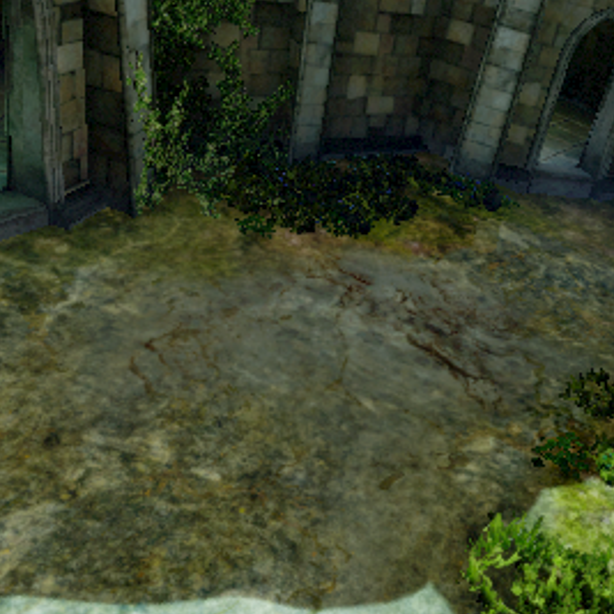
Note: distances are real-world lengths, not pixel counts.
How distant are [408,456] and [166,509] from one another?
8.35ft

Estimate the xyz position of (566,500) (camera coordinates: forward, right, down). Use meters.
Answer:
(7.48, 2.71, 1.98)

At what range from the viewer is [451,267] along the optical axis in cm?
1191

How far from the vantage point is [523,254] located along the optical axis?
502 inches

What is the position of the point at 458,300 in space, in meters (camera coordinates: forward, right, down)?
(11.11, 2.36, -0.12)

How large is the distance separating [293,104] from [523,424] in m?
7.84

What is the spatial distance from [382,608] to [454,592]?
68 centimetres

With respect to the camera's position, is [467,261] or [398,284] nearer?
[398,284]

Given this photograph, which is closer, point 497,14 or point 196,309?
point 196,309

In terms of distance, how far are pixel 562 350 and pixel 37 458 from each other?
22.1 feet

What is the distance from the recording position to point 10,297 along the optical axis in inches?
384

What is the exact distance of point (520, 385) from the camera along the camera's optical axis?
9358 millimetres

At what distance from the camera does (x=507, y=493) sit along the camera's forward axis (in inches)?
297

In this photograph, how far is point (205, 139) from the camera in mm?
13334

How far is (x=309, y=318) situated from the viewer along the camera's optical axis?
10111 millimetres

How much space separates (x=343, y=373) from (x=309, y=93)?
6.63m

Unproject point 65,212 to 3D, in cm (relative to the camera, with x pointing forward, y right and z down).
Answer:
(1123, -343, -142)

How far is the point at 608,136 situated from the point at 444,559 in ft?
39.3

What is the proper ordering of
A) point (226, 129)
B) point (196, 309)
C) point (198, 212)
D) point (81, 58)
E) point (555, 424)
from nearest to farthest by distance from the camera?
point (555, 424) → point (196, 309) → point (81, 58) → point (198, 212) → point (226, 129)

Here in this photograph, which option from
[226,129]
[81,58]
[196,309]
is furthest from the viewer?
[226,129]

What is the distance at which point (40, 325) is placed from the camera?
9297mm

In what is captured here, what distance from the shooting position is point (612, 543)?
682cm

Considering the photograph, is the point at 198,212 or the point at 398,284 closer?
the point at 398,284
